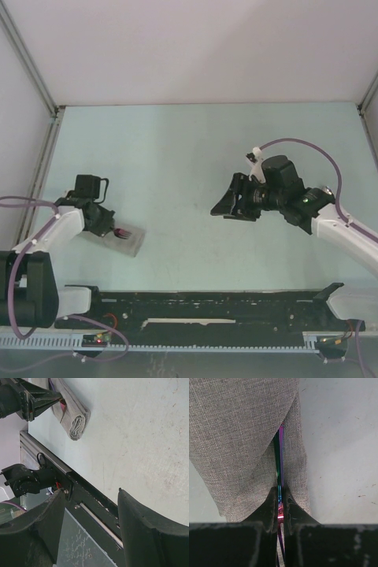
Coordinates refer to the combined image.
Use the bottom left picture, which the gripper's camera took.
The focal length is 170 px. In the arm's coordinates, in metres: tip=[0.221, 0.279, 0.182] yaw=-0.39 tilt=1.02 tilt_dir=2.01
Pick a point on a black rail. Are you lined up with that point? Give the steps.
Black rail: at (93, 496)
Spot straight below the gripper: (178, 464)
Offset right in the picture: about -0.197 m
Offset up in the picture: about -0.119 m
Picture right, in the arm's axes = (cos(yaw), sin(yaw)) = (cos(-0.39), sin(-0.39)) = (0.925, -0.380)
Picture up, in the arm's axes = (-sin(yaw), cos(yaw)) = (0.380, 0.925)
Move = offset right * picture right + offset up * picture up = -0.197 * (0.925, -0.380) + (-0.119) * (0.380, 0.925) = (-0.227, -0.035) m
Target = tip + move = (0.221, 0.279) + (-0.227, -0.035) = (-0.006, 0.244) m
Length of the move = sqrt((-0.227)^2 + (-0.035)^2) = 0.230 m
Lined up (within 0.02 m)? 0.230 >= 0.02, so no
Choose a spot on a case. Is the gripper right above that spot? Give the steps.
Case: at (76, 419)
Spot straight below the gripper: (178, 464)
Offset right in the picture: about -0.210 m
Offset up in the picture: about 0.067 m
Picture right, in the arm's axes = (cos(yaw), sin(yaw)) = (cos(-0.39), sin(-0.39)) = (0.925, -0.380)
Picture up, in the arm's axes = (-sin(yaw), cos(yaw)) = (0.380, 0.925)
Move = offset right * picture right + offset up * picture up = -0.210 * (0.925, -0.380) + 0.067 * (0.380, 0.925) = (-0.169, 0.142) m
Target = tip + move = (0.221, 0.279) + (-0.169, 0.142) = (0.052, 0.421) m
Length of the move = sqrt((-0.169)^2 + 0.142^2) = 0.221 m
Lined up (within 0.02 m)? 0.221 >= 0.02, so no
